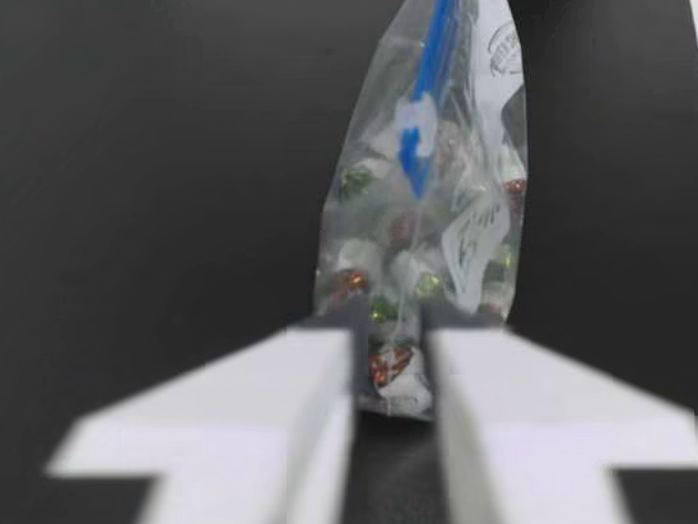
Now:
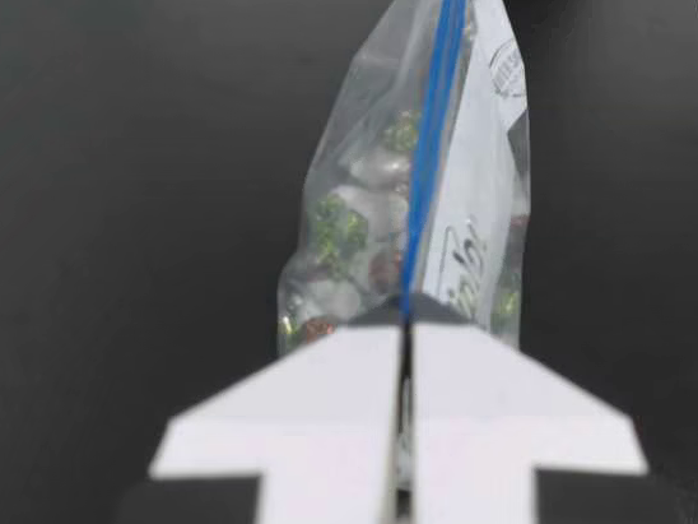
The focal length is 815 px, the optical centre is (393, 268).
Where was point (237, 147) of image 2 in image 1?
[265, 130]
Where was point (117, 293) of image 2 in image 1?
[162, 258]
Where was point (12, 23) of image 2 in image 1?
[59, 21]
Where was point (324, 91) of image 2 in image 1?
[343, 80]
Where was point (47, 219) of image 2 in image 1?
[98, 194]
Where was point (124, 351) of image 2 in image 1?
[169, 307]
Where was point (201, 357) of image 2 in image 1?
[237, 313]
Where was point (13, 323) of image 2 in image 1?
[71, 283]
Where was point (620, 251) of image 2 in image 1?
[611, 221]
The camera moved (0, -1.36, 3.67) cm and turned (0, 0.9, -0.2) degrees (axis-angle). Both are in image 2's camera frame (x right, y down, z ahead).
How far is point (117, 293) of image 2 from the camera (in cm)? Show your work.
In image 1: (162, 258)
Lens distortion: small
Without the rotation = (162, 258) rotated by (0, -0.9, 0.2) degrees = (148, 257)
Shift in y = 257 - 293 = -36 px
Pixels from centre = 257 - 268 = -11 px
Depth = (focal length · move down - pixels from centre · move ahead) / shift = (815 · (-1.36) - (-11) · 3.67) / (-36) = (-1108.4 - (-40.37)) / (-36) = -1068.03 / (-36) = 29.7 cm
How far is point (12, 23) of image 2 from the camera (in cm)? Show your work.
In image 1: (59, 21)
Lens distortion: small
Without the rotation = (59, 21) rotated by (0, -0.9, 0.2) degrees = (45, 18)
Shift in x = 45 - 12 = 33 px
Pixels from centre = 45 - 393 = -348 px
Depth = (focal length · move right - pixels from centre · move ahead) / shift = (815 · 0 - (-348) · 3.67) / 33 = (0 - (-1277.16)) / 33 = 1277.16 / 33 = 38.7 cm
